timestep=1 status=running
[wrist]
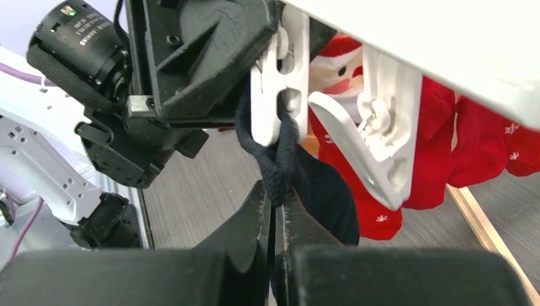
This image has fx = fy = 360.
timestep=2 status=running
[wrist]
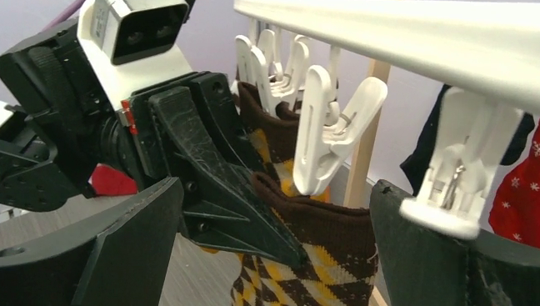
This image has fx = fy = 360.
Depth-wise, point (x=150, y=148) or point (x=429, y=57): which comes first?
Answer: point (x=429, y=57)
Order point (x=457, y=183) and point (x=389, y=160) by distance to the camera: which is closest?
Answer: point (x=457, y=183)
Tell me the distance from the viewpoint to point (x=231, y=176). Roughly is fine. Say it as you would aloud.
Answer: twenty-one centimetres
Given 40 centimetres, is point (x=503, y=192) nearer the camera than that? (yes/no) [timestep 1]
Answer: no
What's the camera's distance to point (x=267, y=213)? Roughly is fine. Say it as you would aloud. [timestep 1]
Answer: eleven centimetres
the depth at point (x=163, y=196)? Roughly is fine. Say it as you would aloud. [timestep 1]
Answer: seventy-six centimetres
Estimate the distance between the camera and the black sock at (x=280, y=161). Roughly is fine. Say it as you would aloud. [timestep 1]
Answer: twelve centimetres
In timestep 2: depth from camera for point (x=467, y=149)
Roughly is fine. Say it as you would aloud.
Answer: eight centimetres
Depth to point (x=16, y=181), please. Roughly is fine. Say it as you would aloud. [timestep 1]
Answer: eighty-four centimetres
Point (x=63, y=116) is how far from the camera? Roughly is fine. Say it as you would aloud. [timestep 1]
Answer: thirty-two centimetres
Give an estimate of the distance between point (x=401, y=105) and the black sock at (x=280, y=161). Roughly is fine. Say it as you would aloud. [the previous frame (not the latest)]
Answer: four centimetres
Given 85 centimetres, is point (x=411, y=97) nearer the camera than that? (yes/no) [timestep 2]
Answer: yes
